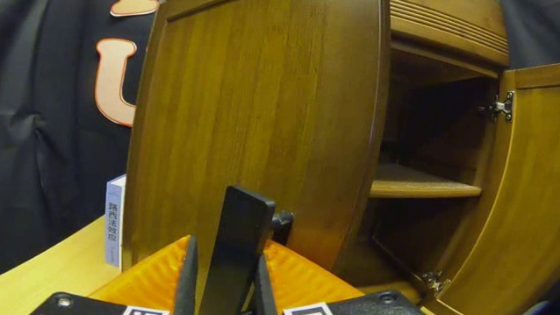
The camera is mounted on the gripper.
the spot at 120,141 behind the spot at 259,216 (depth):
68.5 centimetres
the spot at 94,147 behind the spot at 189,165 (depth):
57.1 centimetres
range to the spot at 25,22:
55.3 centimetres
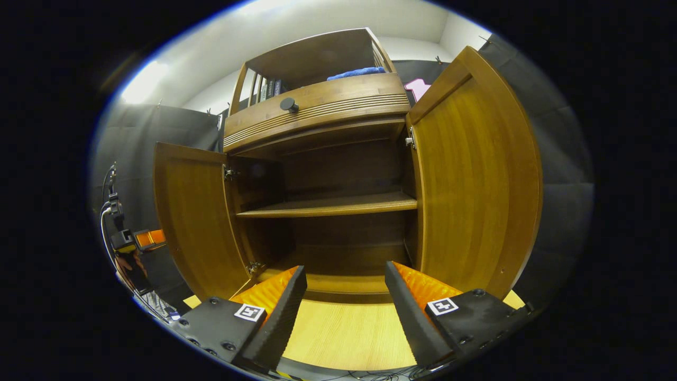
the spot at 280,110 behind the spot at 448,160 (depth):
19.8 centimetres
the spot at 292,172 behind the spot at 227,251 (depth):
33.4 centimetres
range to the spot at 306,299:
49.4 centimetres
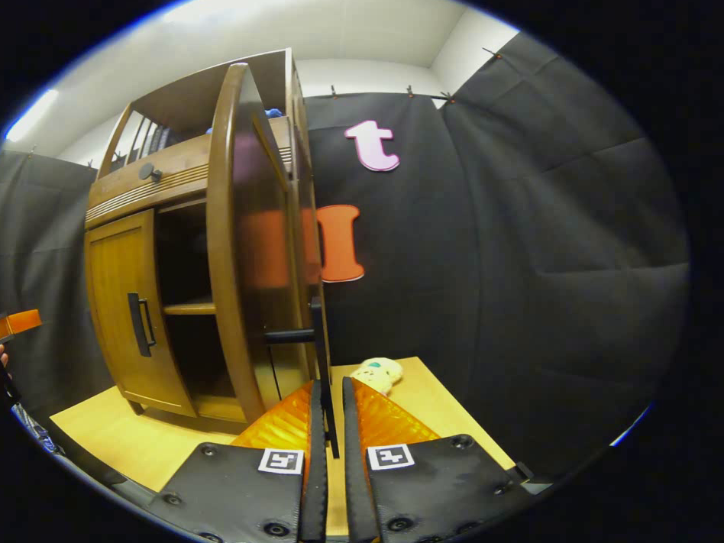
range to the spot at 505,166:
73.5 centimetres
